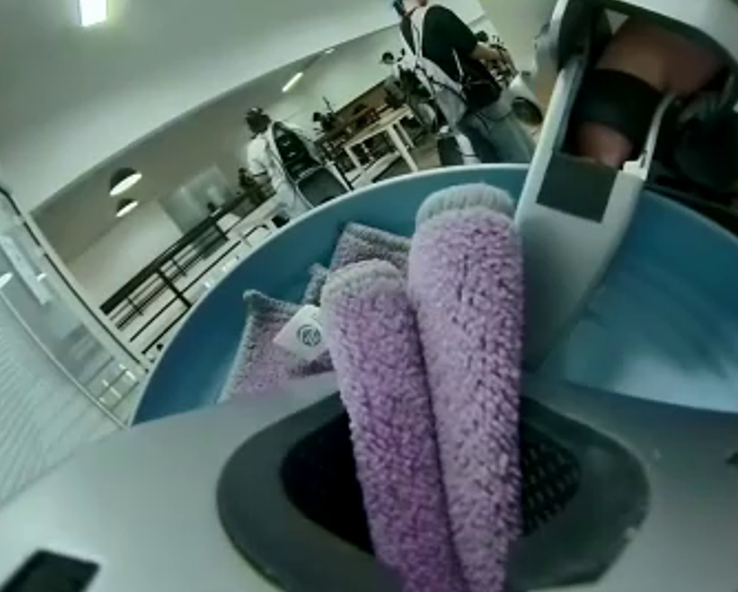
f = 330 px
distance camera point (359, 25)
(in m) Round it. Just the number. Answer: 4.4
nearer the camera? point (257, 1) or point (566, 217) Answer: point (566, 217)
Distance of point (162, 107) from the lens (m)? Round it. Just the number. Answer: 3.0
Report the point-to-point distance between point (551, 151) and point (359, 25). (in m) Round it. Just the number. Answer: 6.2
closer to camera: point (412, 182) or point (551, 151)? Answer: point (551, 151)
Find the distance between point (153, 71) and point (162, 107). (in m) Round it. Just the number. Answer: 0.4
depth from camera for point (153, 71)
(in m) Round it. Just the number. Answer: 2.9
